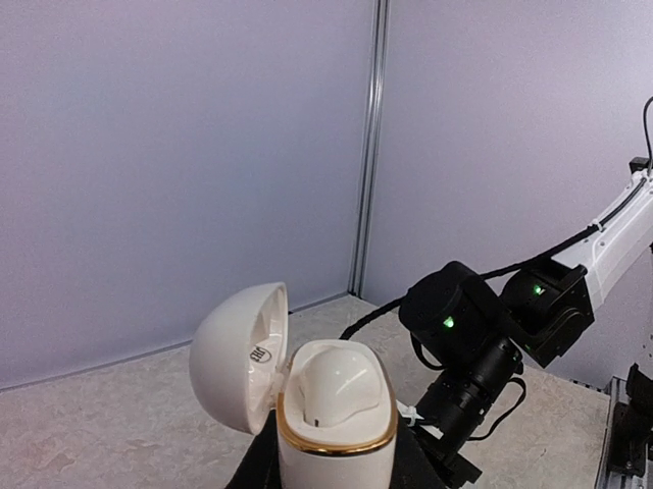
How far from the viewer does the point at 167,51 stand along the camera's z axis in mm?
516

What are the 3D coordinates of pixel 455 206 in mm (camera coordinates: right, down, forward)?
(305, -93, 821)

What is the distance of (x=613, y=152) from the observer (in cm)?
54.6

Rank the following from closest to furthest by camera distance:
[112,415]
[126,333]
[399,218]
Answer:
[112,415] < [126,333] < [399,218]

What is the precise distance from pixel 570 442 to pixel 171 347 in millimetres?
729

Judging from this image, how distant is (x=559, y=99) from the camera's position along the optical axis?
606 mm

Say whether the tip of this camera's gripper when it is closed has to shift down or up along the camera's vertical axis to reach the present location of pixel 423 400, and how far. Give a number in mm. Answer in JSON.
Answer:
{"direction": "down", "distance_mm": 81}

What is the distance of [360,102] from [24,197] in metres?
0.796

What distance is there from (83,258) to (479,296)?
0.572 meters

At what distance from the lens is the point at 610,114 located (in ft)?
1.755

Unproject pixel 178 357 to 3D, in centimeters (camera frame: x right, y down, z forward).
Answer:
(-27.2, 20.4, 59.8)

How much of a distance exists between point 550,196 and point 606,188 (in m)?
0.128

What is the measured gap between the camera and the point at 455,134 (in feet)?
2.600

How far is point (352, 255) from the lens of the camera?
102.6 cm

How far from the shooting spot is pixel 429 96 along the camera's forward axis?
32.42 inches

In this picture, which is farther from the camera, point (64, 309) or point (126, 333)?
point (126, 333)

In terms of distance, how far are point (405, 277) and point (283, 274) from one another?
32.9cm

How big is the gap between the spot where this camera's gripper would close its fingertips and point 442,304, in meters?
0.177

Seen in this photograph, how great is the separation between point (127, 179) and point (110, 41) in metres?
0.236

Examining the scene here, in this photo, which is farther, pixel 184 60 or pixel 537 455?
pixel 184 60

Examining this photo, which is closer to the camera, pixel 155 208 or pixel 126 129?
pixel 126 129

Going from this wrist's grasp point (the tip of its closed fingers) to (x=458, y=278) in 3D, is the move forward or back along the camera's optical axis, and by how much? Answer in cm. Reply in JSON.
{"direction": "forward", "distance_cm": 16.6}

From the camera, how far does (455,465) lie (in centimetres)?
23.3

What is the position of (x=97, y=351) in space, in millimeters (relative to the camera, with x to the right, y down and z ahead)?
(-418, 194, 544)

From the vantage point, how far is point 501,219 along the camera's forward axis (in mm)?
743

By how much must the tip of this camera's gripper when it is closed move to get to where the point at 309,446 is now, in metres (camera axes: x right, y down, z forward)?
(-0.004, -0.020, -0.044)

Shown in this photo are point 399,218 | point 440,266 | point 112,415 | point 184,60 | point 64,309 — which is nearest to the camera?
point 112,415
